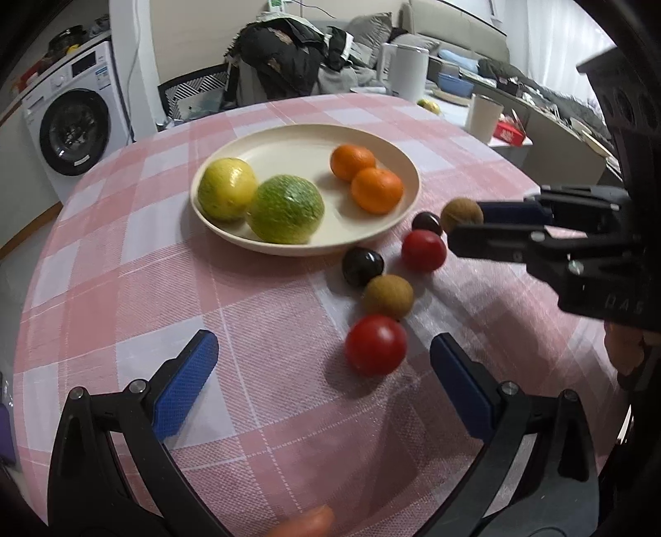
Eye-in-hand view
[request] Find the distance between the cream plate at pixel [288, 136] and the camera.
1: 537 millimeters
2: 306 millimeters
3: 942 millimeters
4: 174 millimeters
[reply] 2
[request] Please identify which of the red box at pixel [510, 134] and the brown longan at pixel [388, 297] is nearest the camera.
1: the red box
2: the brown longan
[reply] 2
[request] Distance between the cup at pixel [484, 117] and point [446, 329] please
1: 1565 millimeters
2: 757 millimeters
[reply] 2
[request] What's the range from the camera to the white kettle at pixel [407, 68]?
1: 351 millimeters
2: 737 millimeters
[reply] 2
[request] Straight-line distance, the red box at pixel [510, 134] to the cream plate at pixel [288, 136]?
1: 870 millimeters
2: 562 millimeters
3: 363 millimeters
4: 235 millimeters
[reply] 1
